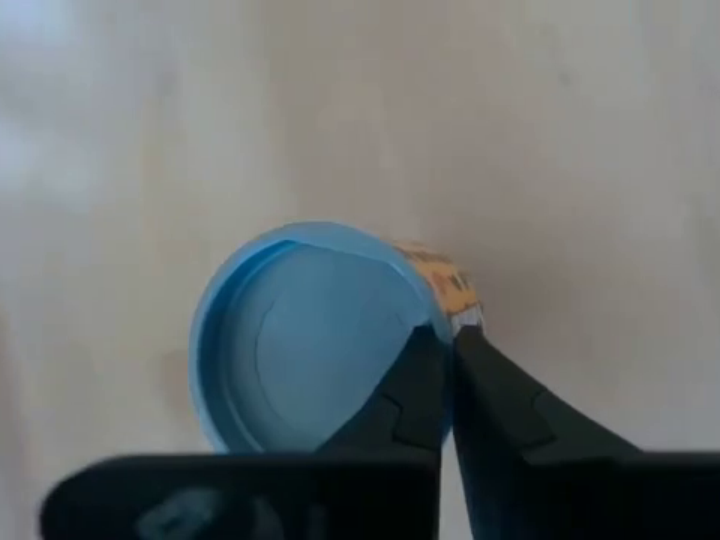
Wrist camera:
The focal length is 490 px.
Camera-to-spot at (344, 390) range (inches)? No need to be exact. Say it as you would aloud.
five inches
Say which is more distant from the camera: the spot at (516, 417) or the blue lid seen at (306, 351).
the blue lid seen at (306, 351)
How much greater is the camera distance to the spot at (27, 51) than to the spot at (497, 201) (inches)? No need to be exact. Say it as you would aloud.
three inches
Estimate how far from the lens the spot at (662, 393) is. I need it in inches. No need to be exact. Say it as you would aloud.
six inches
Which lies at the greater depth: the spot at (45, 98) or the spot at (303, 42)?
the spot at (45, 98)
How far from the blue lid seen at (306, 351) is the spot at (45, 98) (inches)? No need to be exact. Say it as you would aloud.
nine inches
